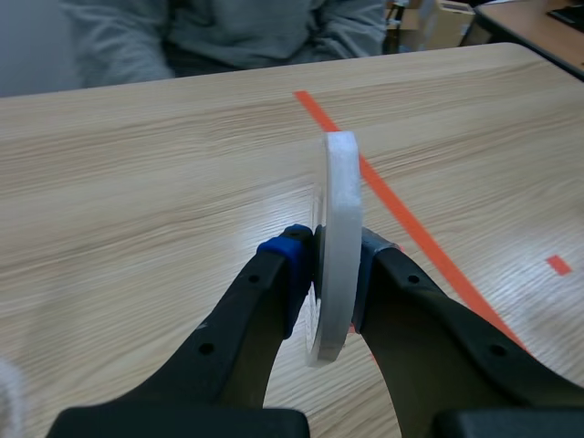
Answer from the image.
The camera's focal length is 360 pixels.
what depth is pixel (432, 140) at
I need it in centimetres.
43.8
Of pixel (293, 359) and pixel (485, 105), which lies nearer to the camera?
pixel (293, 359)
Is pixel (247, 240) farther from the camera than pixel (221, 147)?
no
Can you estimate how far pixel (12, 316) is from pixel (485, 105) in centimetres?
59.4
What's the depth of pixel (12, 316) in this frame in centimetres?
24.0
